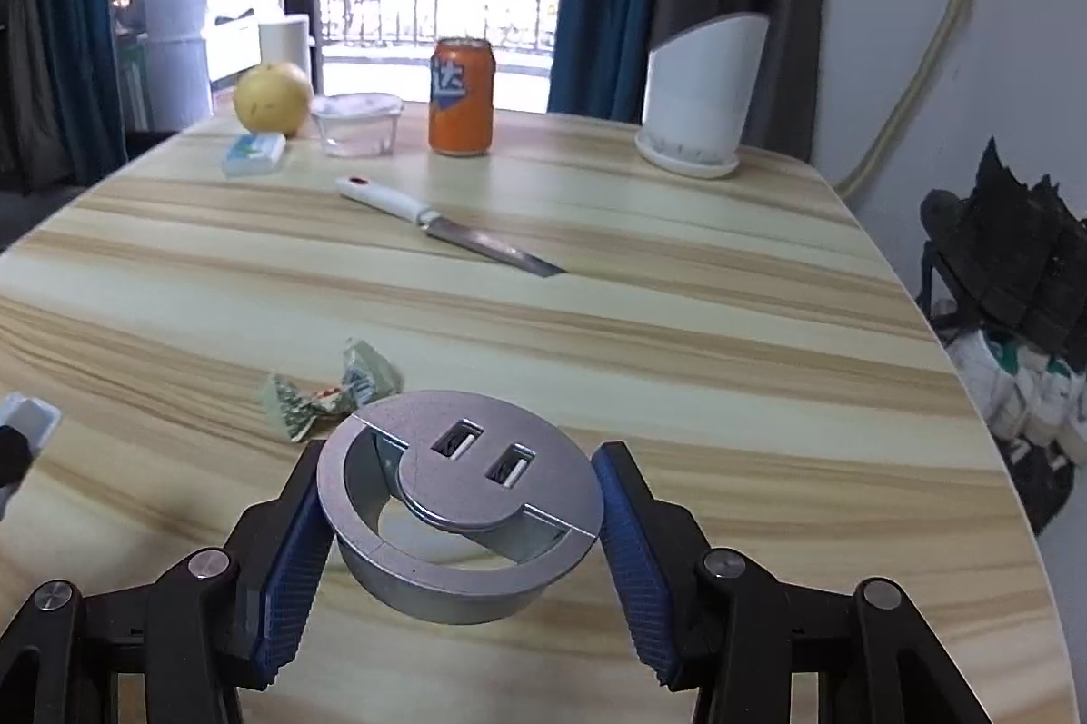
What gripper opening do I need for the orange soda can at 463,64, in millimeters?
Approximately 57 millimeters.
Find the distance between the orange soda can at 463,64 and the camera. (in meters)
Approximately 0.473 meters.
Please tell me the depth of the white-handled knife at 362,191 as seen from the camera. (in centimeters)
Approximately 43.6 centimeters.
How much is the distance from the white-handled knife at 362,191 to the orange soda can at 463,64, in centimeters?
Approximately 15.4 centimeters.
